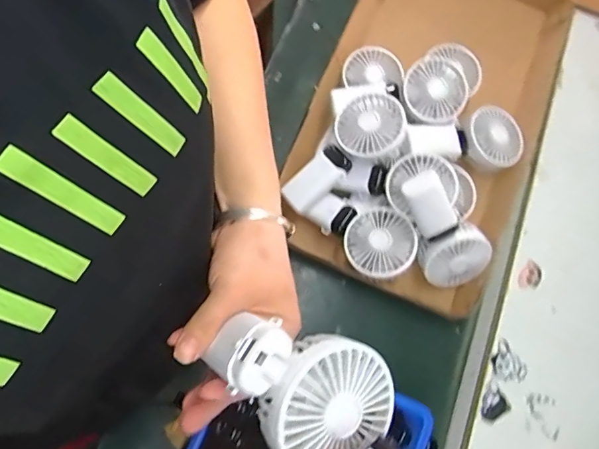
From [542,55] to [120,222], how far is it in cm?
70.5

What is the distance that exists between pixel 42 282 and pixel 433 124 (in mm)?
530

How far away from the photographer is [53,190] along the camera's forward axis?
0.197 m

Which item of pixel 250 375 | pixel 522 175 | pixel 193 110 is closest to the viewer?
pixel 193 110

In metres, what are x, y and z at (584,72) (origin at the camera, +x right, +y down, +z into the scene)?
(0.450, -0.240, 0.711)

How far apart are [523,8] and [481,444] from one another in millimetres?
657

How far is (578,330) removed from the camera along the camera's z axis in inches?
23.46

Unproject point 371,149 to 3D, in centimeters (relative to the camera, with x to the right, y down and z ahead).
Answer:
(8.7, -9.0, 54.6)

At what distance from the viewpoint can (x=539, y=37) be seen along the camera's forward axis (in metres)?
0.703

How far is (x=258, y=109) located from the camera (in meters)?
0.363

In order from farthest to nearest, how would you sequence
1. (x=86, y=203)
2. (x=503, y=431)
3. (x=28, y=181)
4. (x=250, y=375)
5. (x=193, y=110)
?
(x=503, y=431) > (x=250, y=375) > (x=193, y=110) > (x=86, y=203) > (x=28, y=181)

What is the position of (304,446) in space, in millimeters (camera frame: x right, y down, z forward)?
(3, 133, 269)

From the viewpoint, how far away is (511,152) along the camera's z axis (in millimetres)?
619

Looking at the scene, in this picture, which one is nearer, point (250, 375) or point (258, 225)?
point (250, 375)

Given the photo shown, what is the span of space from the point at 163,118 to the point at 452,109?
0.482 m

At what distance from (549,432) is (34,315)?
598 millimetres

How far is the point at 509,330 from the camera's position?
593 millimetres

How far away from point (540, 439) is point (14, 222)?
616 millimetres

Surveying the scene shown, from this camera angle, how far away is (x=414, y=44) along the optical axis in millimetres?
763

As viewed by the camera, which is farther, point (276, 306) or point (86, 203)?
point (276, 306)

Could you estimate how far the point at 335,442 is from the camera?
278 millimetres

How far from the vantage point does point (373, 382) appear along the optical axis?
0.296 meters

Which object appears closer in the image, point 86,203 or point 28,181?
point 28,181
